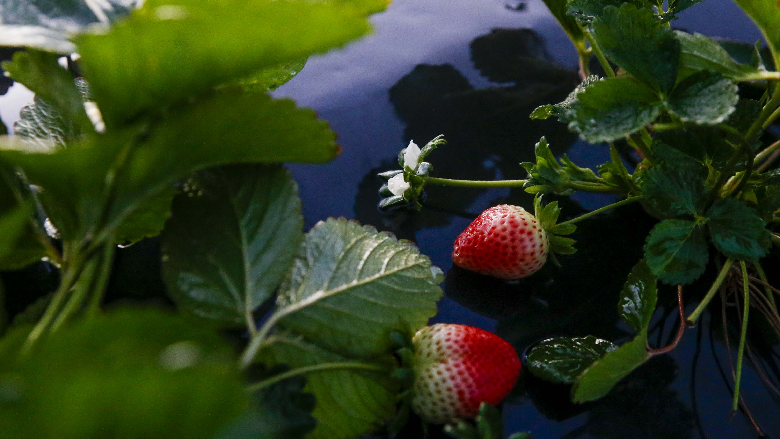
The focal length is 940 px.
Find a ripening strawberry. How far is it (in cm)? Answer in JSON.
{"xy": [460, 371], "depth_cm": 30.6}
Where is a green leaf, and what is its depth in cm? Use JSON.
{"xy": [162, 155], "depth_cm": 24.0}
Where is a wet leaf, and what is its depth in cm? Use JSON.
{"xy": [231, 240], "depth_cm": 29.0}
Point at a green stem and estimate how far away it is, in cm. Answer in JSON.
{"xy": [318, 370], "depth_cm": 28.7}
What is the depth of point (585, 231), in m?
0.392
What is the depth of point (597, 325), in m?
0.356
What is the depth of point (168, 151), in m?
0.241
